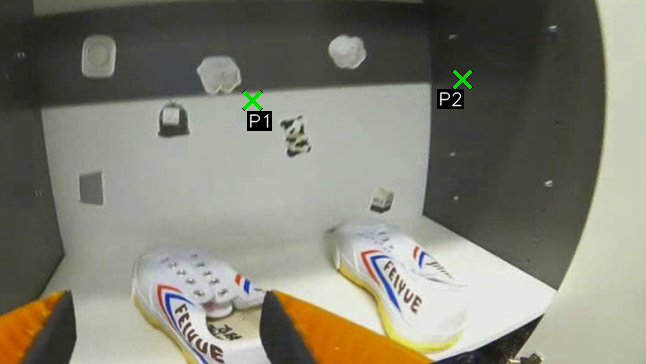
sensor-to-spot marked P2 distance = 0.42m
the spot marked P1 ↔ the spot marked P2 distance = 0.25m
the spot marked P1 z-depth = 0.40m
